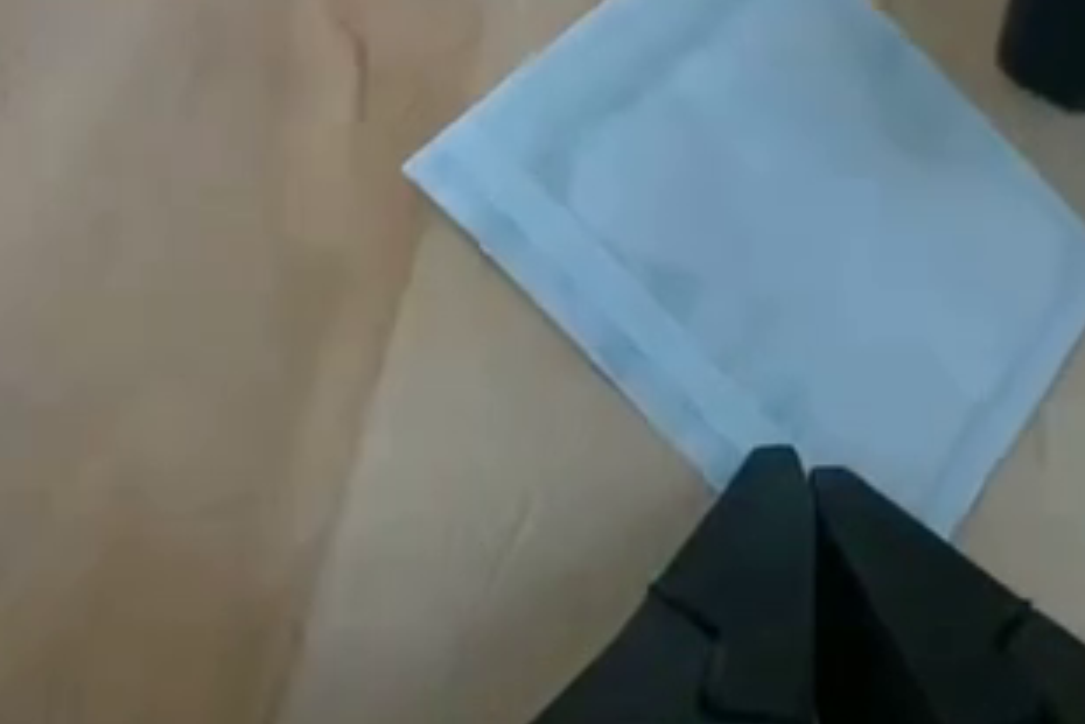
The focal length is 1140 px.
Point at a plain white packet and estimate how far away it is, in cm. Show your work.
Pixel: (729, 180)
Opposite edges: (579, 22), (1003, 453)
Apparent size = √((1003 - 579)² + (453 - 22)²) = 605 px
True size ≈ 6.4 cm
Depth = focal length × true size / apparent size = 1140 × 6.4 / 605 = 12.1 cm
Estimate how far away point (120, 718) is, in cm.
8.1
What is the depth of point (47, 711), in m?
0.079
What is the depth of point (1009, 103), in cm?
13.9
